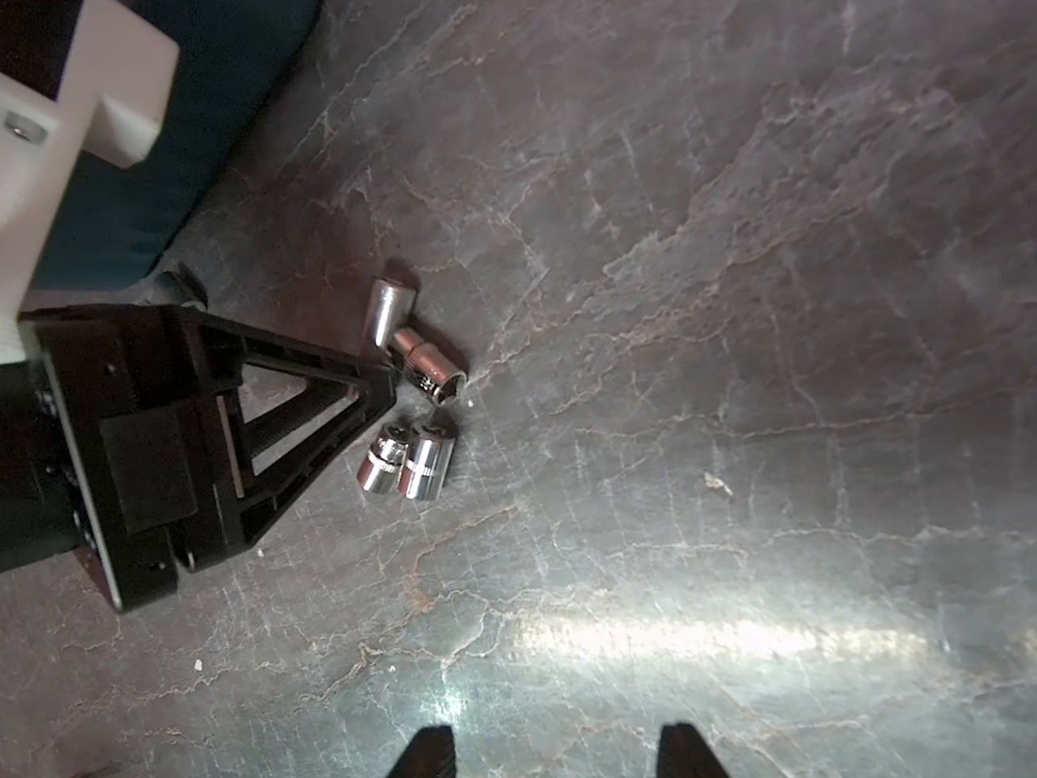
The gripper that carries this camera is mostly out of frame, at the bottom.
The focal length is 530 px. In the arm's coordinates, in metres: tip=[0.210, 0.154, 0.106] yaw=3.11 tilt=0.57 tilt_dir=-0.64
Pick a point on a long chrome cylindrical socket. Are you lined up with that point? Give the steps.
Long chrome cylindrical socket: at (423, 476)
Where the gripper would land: (685, 574)
Error right in the picture ≈ -0.099 m
Error up in the picture ≈ 0.025 m
Picture right, in the arm's axes = (cos(yaw), sin(yaw)) = (cos(3.11), sin(3.11)) = (-1.000, 0.032)
Picture up, in the arm's axes = (-sin(yaw), cos(yaw)) = (-0.032, -1.000)
Move = error right × picture right + error up × picture up = -0.099 × (-1.000, 0.032) + 0.025 × (-0.032, -1.000) = (0.098, -0.028) m
Target = tip + move = (0.210, 0.154) + (0.098, -0.028) = (0.308, 0.126) m
Distance to move = √(0.098² + (-0.028)²) = 0.102 m
Lined up (within 0.02 m)? 0.102 ≥ 0.02, so no
